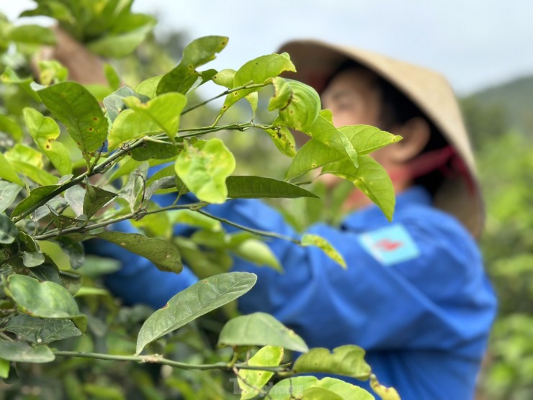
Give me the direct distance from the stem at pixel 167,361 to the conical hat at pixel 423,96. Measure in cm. 95.2 centimetres
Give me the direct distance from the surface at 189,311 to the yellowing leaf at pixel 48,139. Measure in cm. 15.5 centimetres
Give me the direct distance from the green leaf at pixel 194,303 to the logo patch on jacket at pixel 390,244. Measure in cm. 66.6 centimetres
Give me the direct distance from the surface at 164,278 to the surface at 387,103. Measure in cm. 59.8 centimetres
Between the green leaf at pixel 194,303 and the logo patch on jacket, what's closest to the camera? the green leaf
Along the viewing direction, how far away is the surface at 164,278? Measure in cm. 113.1 centimetres
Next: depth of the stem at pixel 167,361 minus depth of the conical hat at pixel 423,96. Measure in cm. -86.9 centimetres
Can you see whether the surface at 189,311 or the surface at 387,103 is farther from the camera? the surface at 387,103
